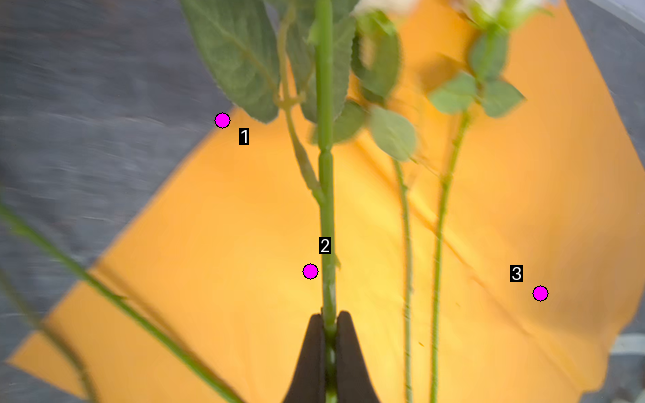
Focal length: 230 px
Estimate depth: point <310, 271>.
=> 20.7 cm
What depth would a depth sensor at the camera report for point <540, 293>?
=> 28.4 cm
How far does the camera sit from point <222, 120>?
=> 17.7 cm
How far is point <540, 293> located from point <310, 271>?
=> 29.6 cm
